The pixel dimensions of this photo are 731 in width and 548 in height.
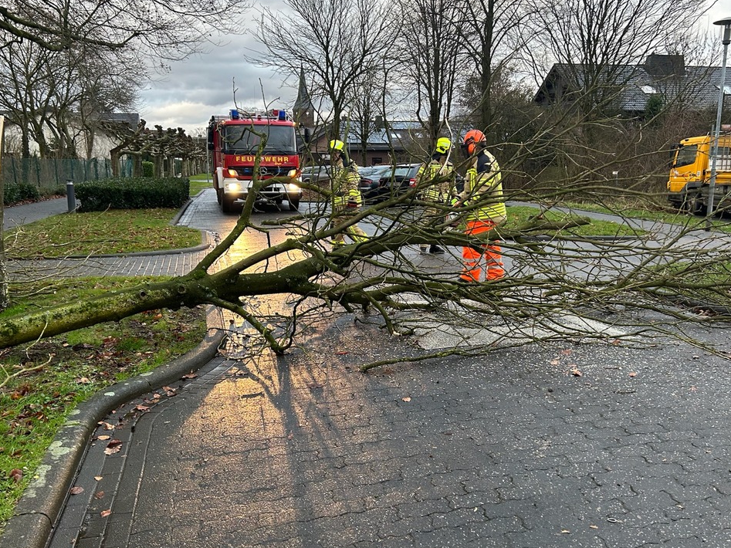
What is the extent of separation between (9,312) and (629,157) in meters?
5.81

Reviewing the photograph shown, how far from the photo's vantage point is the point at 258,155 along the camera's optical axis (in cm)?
499

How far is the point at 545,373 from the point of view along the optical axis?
14.6ft

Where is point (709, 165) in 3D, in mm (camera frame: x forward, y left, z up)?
(17766, -10830, 3417)

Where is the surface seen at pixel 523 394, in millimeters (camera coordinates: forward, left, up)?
(4022, -1126, -859)

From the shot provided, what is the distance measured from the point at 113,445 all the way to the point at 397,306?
2594 mm

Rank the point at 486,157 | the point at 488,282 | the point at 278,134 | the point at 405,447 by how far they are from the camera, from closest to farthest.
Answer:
the point at 405,447 → the point at 488,282 → the point at 486,157 → the point at 278,134

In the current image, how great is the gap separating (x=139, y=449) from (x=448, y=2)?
78.1 feet

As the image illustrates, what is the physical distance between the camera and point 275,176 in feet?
17.8

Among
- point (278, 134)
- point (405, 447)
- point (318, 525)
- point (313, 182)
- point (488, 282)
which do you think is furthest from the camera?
point (278, 134)

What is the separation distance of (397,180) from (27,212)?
1888 cm

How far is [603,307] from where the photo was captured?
15.9 ft

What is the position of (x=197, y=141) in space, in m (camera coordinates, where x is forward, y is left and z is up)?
(54.58, 15.58, 12.33)

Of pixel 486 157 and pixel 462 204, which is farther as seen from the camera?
pixel 486 157

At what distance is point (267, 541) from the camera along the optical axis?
8.25 feet

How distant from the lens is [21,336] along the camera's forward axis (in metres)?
4.12

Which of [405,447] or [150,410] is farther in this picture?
[150,410]

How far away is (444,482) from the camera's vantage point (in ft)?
9.60

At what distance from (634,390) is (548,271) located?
1.13 metres

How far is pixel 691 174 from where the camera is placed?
715 inches

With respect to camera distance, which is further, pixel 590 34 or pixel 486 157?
pixel 590 34

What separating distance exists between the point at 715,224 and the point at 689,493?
118 inches

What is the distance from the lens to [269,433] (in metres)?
3.55
